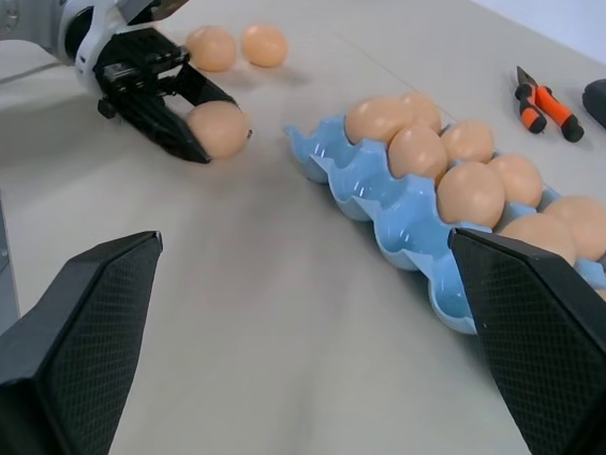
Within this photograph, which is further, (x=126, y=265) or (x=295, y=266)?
(x=295, y=266)

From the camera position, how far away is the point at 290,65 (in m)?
0.447

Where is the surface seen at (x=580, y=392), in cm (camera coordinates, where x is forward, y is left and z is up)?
(6.3, -4.0, -2.4)

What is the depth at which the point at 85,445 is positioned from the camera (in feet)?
0.205

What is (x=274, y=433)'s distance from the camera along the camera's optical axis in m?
0.187

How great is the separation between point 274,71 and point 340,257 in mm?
249

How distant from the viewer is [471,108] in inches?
17.75

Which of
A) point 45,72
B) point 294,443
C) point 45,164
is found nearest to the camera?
point 294,443

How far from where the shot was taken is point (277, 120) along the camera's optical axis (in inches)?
14.40

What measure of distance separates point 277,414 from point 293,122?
0.249m

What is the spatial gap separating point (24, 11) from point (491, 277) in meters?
0.343

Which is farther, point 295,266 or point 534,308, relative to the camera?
point 295,266

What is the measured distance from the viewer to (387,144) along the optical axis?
306 millimetres

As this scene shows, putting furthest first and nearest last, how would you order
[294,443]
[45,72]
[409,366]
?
[45,72] → [409,366] → [294,443]

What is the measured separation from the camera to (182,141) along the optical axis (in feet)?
0.934

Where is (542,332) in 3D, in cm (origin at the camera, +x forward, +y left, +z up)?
(7.1, -3.9, -1.7)

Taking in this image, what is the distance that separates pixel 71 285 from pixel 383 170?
251mm

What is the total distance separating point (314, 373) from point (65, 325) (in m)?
0.166

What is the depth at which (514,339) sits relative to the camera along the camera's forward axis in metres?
0.079

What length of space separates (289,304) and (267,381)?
0.046 meters

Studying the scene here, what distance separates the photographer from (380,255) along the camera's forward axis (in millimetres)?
276

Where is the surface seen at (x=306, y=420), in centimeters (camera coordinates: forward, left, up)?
(19.3, -0.1, -8.7)

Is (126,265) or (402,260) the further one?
(402,260)
